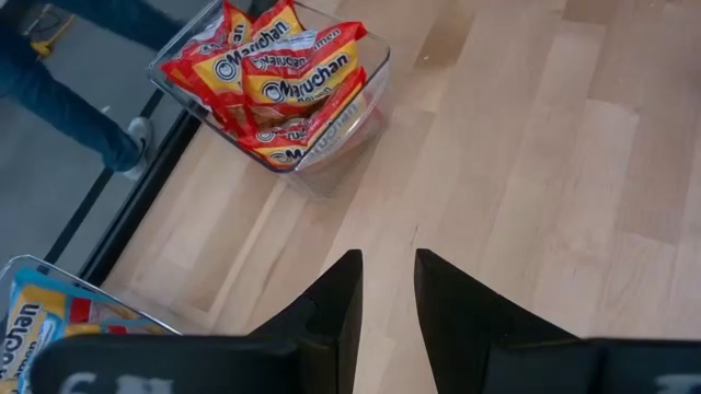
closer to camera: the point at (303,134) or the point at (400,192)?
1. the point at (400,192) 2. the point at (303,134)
2
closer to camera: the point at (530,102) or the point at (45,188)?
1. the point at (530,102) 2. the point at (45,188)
1
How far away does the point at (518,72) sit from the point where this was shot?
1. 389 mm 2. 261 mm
1
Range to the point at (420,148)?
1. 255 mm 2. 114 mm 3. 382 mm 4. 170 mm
3
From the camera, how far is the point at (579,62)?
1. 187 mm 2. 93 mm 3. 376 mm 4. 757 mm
3
